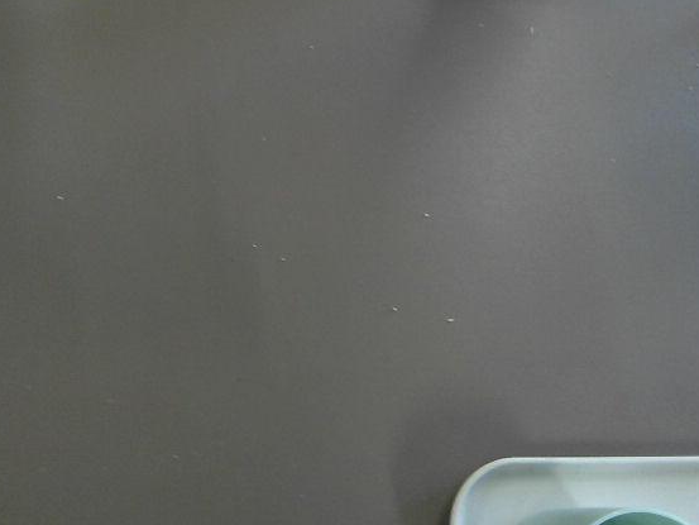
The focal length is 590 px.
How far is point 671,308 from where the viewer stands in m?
0.339

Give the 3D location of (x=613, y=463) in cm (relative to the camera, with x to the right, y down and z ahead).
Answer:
(13.9, 10.6, 31.0)

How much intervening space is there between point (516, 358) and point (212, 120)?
0.220 meters

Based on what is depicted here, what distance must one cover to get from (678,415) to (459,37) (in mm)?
259

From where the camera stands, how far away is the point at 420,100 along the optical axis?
0.361m

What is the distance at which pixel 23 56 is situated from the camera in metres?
0.346

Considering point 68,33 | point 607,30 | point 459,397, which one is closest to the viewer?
point 459,397

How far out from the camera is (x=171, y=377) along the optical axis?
306 millimetres

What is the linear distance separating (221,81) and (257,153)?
52 millimetres

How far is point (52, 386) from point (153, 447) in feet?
0.198

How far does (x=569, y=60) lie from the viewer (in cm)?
37.8

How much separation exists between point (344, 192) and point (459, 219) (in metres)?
0.069

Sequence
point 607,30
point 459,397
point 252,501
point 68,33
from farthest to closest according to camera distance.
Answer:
point 607,30, point 68,33, point 459,397, point 252,501

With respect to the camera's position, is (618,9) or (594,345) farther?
(618,9)

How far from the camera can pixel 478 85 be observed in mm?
367

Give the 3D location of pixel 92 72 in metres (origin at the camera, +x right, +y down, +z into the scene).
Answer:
(-0.152, -0.112, 0.347)

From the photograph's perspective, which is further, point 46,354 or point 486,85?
point 486,85

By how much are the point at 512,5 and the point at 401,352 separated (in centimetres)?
24.1

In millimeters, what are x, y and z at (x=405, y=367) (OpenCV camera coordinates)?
(30, 57, 317)

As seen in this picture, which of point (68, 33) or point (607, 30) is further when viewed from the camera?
point (607, 30)

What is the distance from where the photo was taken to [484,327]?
0.327 meters

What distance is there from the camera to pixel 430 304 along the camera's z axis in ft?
1.076

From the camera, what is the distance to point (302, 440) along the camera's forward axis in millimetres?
303
